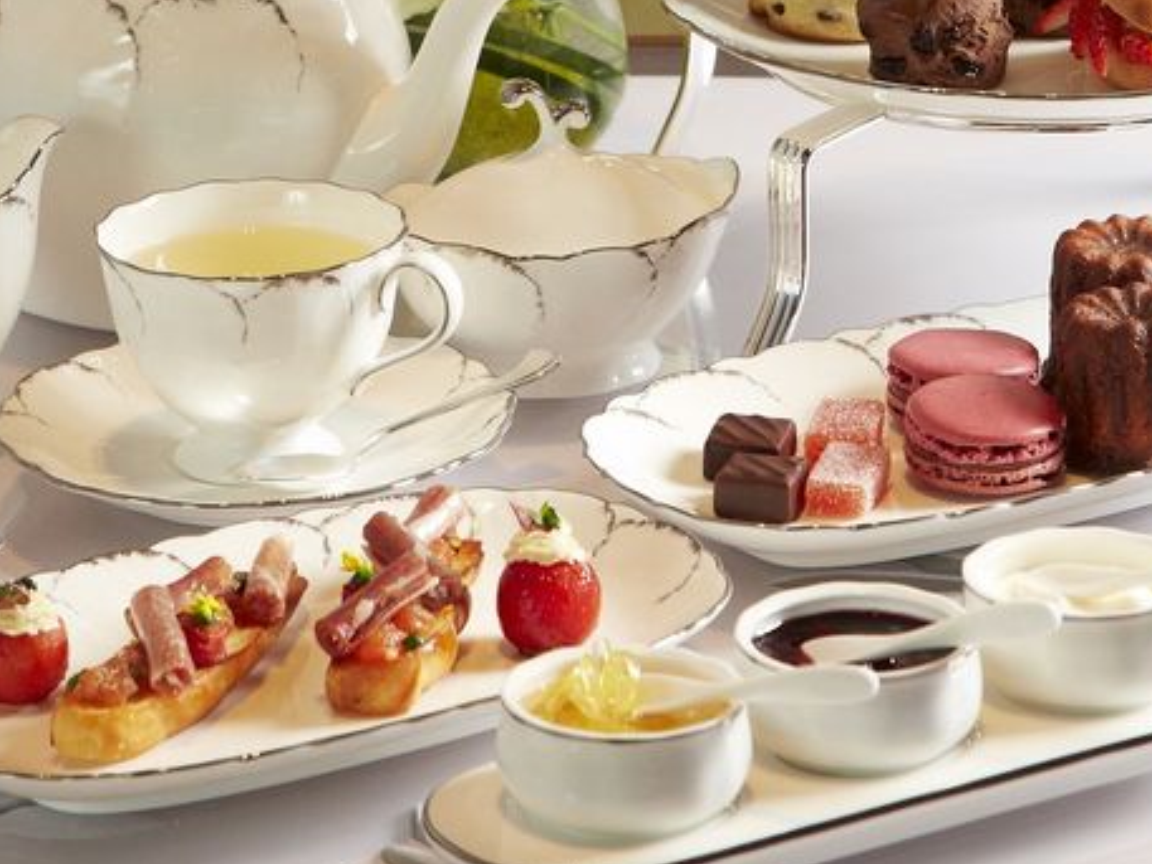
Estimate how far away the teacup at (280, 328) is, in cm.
220.7
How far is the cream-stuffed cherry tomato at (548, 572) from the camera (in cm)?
210.1
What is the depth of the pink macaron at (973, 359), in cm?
224.0
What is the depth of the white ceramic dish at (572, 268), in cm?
230.8
